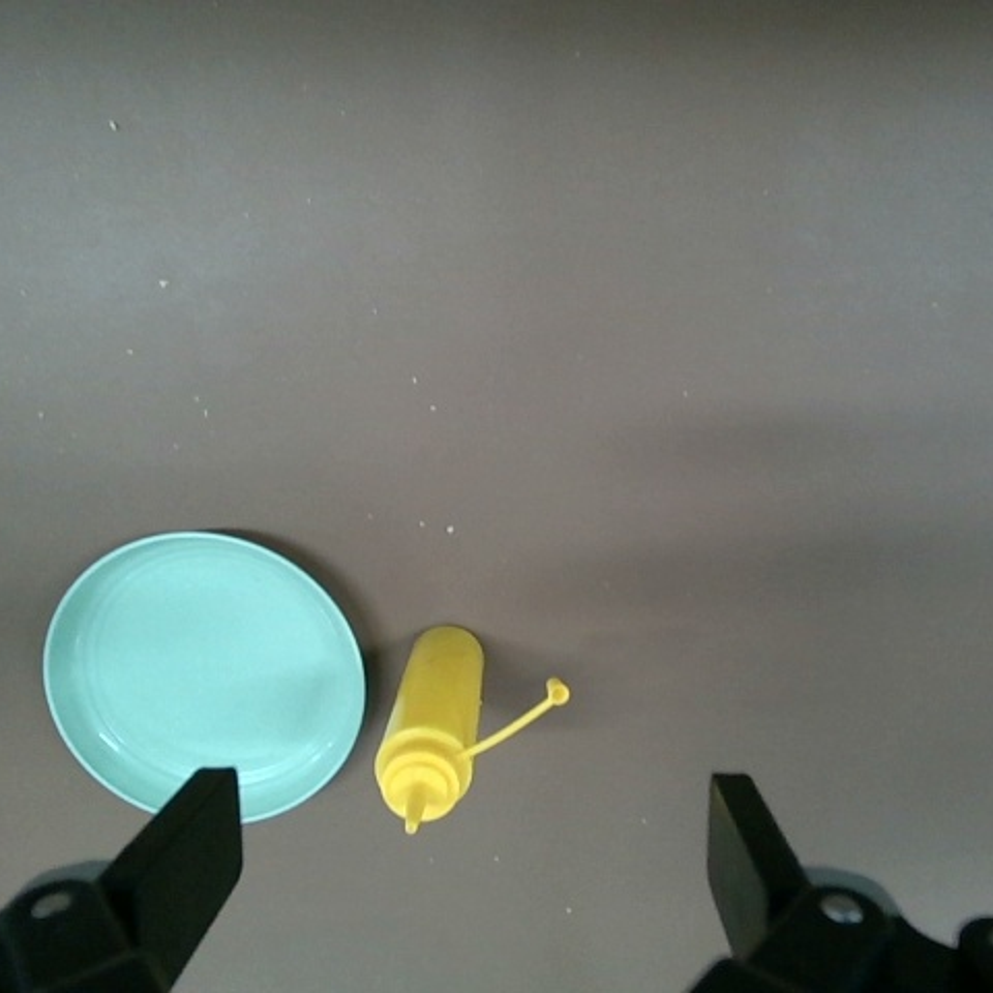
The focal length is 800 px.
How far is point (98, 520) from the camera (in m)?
0.50
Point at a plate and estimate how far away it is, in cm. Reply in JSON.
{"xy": [195, 652], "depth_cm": 51.7}
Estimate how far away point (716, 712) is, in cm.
54.2
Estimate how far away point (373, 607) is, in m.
0.52
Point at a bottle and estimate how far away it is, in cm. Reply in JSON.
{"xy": [427, 754], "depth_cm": 38.3}
